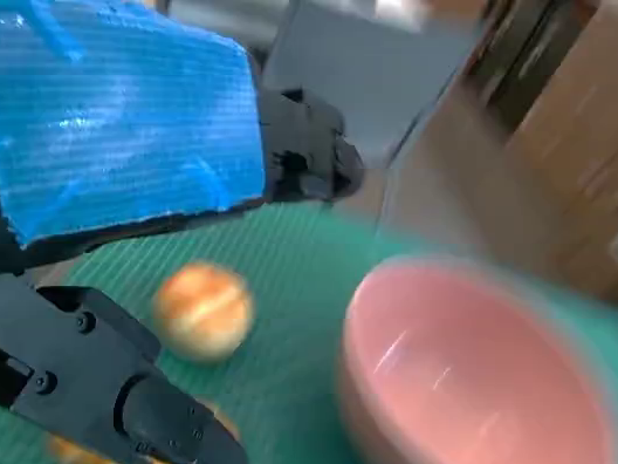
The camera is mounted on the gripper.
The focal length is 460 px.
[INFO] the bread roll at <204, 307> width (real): 0.075m
